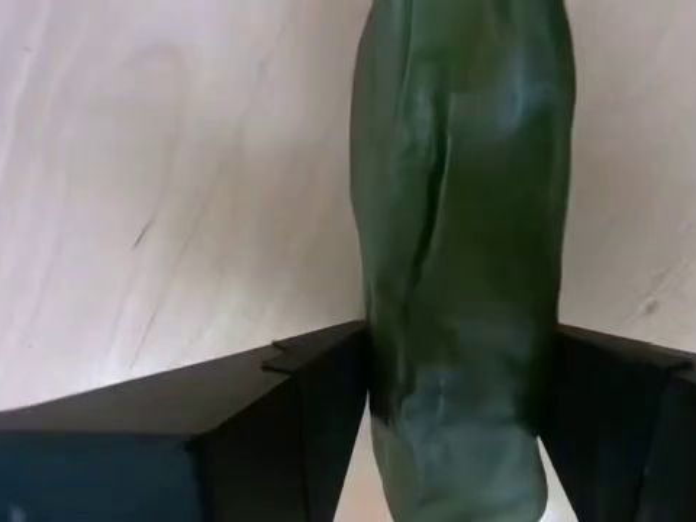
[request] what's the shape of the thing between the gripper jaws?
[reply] it's long with a rounded end and a crease running along it.
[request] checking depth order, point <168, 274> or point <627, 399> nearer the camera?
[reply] point <627, 399>
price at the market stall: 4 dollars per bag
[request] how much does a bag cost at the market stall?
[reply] a bag costs 4 dollars.
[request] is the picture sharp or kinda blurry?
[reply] it's kinda blurry, with soft edges and little fine detail.
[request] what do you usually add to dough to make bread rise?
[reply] yeast
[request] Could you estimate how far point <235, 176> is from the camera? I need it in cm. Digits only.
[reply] 8.0
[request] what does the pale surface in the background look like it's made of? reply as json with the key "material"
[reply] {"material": "wood"}
